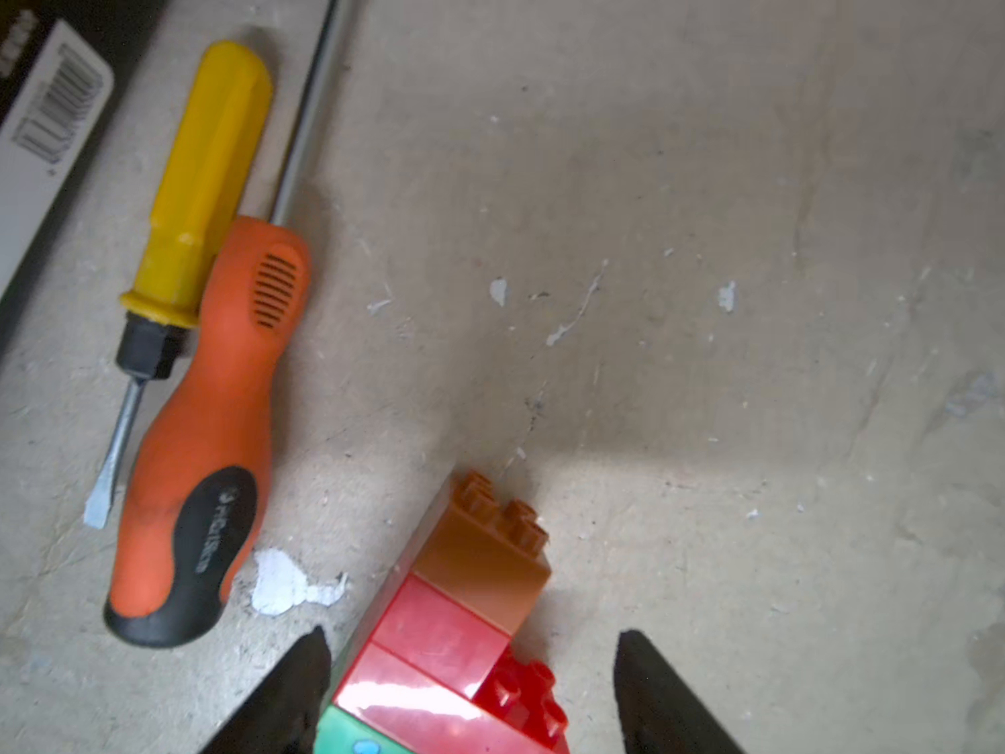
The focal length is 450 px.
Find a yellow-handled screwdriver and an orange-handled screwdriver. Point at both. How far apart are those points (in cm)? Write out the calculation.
Yellow-handled screwdriver: pixel (231, 96), depth ~ 11.8 cm
Orange-handled screwdriver: pixel (199, 477), depth ~ 11.2 cm
Offset across the image ~ 9.2 cm
Depth offset = 11.8 - 11.2 = 0.6 cm
Distance = sqrt(offset across the image**2 + depth offset**2) = sqrt(9.2**2 + 0.6**2) = 9.2 cm
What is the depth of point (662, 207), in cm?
13.9
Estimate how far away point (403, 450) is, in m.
0.143
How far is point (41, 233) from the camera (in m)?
0.125
